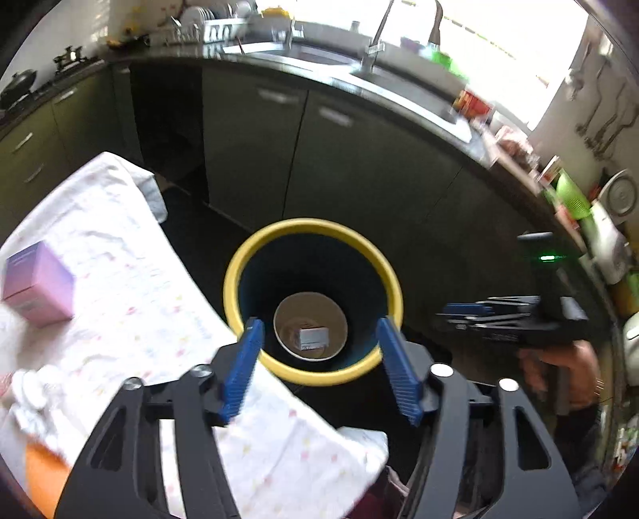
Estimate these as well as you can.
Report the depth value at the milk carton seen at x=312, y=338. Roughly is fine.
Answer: The depth is 405 millimeters.
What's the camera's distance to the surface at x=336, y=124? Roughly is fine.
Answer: The surface at x=336, y=124 sits about 532 millimeters away.
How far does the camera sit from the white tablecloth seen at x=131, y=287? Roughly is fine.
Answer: Its depth is about 211 millimeters.
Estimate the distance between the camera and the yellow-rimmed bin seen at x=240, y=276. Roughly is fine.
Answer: It's roughly 311 millimeters from the lens.
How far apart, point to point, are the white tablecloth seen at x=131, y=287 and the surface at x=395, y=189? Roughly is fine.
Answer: My estimate is 593 millimeters.
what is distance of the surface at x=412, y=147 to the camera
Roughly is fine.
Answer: Around 486 millimeters.
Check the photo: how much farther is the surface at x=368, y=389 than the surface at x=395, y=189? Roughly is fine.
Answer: Depth difference is 271 millimeters.
